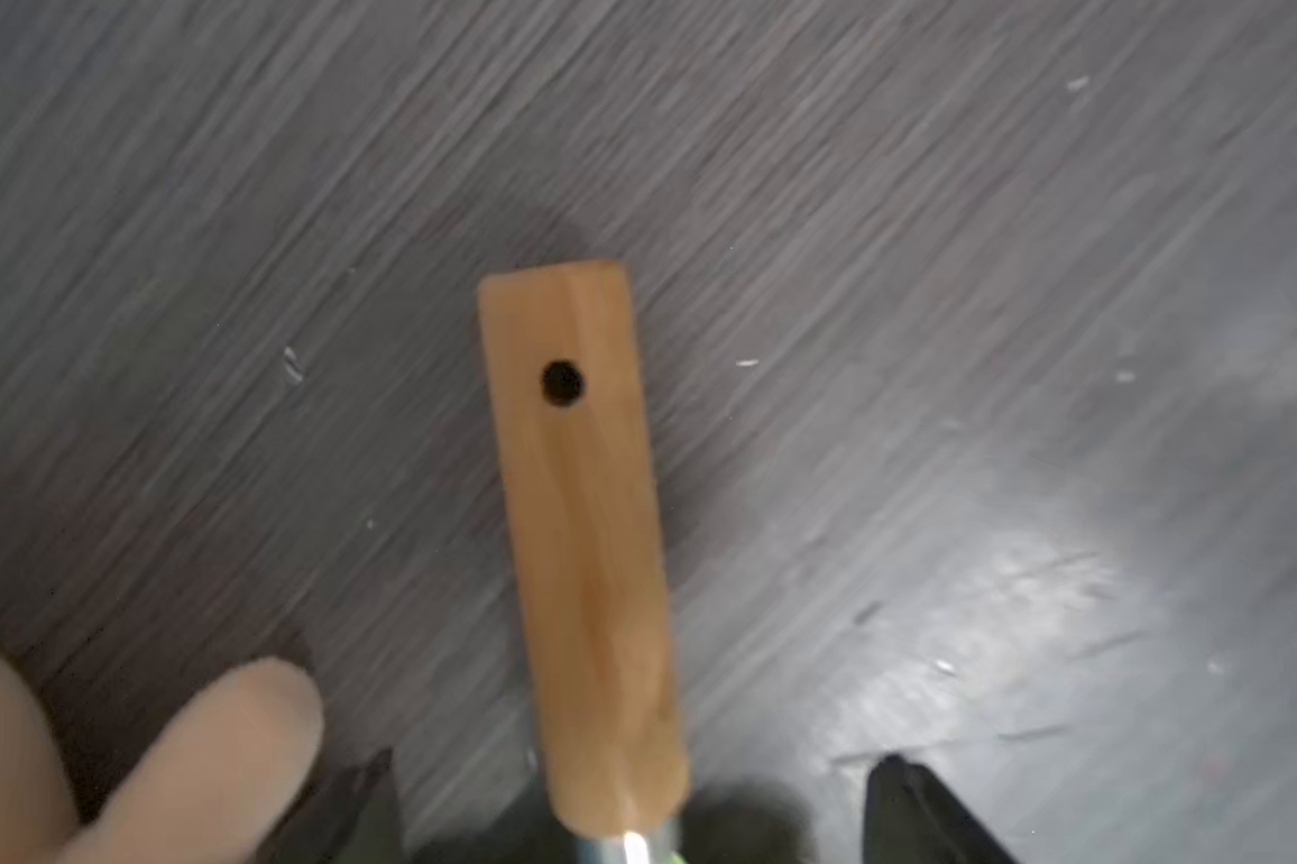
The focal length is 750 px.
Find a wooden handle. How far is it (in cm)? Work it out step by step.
Position in the image: (555, 315)
Endpoints: (550, 268), (623, 834)
Apparent size = √((623 - 550)² + (834 - 268)²) = 571 px
Physical size ≈ 7.7 cm
Distance from the camera = focal length · physical size / apparent size = 750 · 7.7 / 571 = 10.1 cm
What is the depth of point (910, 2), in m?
0.114
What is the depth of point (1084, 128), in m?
0.117
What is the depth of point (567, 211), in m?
0.119
